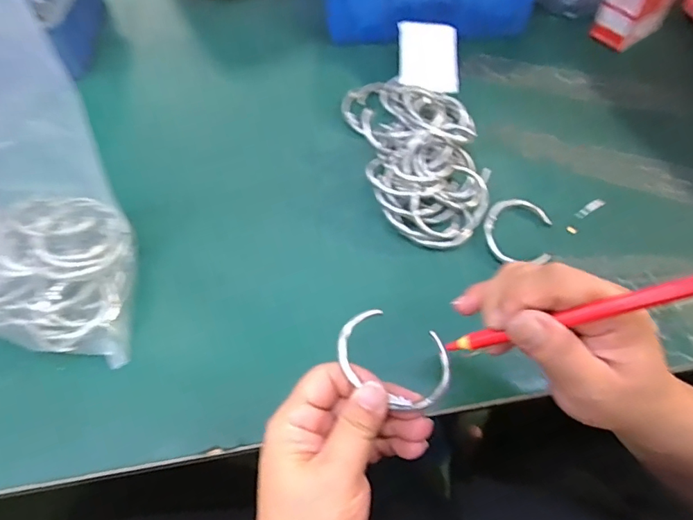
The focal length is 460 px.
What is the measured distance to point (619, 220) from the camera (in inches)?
15.42

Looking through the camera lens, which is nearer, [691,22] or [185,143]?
[185,143]

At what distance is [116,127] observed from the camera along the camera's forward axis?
451 millimetres

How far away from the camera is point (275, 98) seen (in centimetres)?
50.1

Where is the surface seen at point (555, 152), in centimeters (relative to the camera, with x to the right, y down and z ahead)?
(19.7, -10.1, 43.5)

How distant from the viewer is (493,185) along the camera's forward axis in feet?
1.40

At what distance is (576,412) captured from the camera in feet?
0.76

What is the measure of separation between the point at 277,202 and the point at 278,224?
24 mm

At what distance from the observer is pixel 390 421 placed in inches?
10.43

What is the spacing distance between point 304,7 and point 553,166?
0.35 meters

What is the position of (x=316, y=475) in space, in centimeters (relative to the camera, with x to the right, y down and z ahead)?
(-1.4, 10.5, 22.5)

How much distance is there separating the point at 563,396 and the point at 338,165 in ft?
0.95

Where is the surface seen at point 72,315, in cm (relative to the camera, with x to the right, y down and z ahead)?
(-20.9, 4.3, 35.5)

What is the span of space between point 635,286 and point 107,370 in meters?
0.42

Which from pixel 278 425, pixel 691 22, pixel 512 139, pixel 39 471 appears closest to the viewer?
pixel 278 425

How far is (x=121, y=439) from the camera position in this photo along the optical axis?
0.35 m

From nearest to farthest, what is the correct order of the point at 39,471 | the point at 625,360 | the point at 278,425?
the point at 625,360
the point at 278,425
the point at 39,471

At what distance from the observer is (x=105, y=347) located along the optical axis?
14.11 inches

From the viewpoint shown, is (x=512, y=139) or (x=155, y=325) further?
(x=512, y=139)

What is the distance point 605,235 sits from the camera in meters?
0.39

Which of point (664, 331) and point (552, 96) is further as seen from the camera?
point (552, 96)

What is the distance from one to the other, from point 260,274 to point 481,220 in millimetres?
196

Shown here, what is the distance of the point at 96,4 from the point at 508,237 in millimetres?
559
